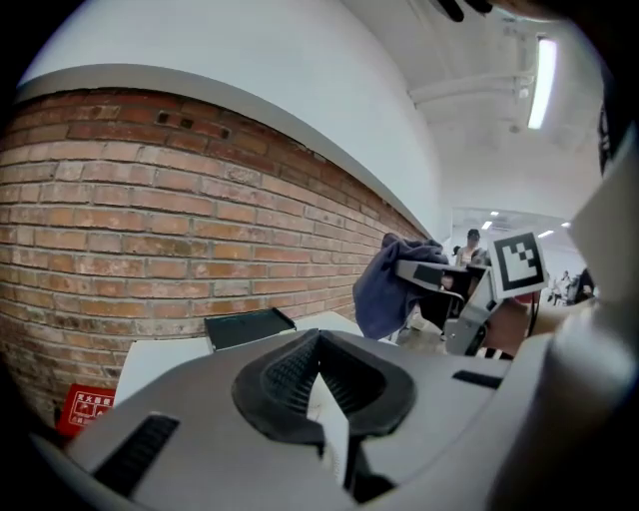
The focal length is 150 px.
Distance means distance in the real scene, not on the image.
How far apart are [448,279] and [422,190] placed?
1.511 meters

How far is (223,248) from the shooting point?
0.397 m

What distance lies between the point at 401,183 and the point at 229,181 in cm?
94.4

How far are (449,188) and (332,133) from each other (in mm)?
3043

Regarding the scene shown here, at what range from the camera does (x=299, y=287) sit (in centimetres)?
59.8

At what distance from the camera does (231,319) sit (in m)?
0.400

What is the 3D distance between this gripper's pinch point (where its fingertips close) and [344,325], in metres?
0.587

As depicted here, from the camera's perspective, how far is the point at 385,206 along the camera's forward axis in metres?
0.998

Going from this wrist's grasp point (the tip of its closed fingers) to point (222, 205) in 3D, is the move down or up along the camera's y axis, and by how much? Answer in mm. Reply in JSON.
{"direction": "up", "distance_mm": 197}

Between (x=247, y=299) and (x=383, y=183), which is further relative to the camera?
(x=383, y=183)

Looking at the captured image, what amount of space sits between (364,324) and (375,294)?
0.172 ft

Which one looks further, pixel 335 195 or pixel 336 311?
pixel 336 311

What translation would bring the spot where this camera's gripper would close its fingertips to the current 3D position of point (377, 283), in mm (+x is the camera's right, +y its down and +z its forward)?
(78, -11, 100)

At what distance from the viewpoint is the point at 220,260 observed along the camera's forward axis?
0.396 meters

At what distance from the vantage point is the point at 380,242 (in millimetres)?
1003

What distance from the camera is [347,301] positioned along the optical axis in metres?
0.835

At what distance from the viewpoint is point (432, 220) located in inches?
65.06

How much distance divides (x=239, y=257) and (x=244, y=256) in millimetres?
16

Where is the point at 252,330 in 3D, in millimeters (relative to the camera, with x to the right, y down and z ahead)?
(-188, 214, 378)

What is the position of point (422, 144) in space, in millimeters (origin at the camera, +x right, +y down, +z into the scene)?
(1125, -1205, 1223)

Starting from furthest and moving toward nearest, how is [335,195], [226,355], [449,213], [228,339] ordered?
[449,213], [335,195], [228,339], [226,355]

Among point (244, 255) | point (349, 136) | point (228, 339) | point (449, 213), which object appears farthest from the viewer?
point (449, 213)

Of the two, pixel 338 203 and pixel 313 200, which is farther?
pixel 338 203

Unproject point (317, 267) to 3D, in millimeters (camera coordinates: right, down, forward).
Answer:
(-9, 56, 646)

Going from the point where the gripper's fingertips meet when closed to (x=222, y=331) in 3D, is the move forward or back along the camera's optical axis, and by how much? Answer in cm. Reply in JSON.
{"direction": "forward", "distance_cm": 22.6}

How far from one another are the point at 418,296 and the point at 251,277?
0.458 m

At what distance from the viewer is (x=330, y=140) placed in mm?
423
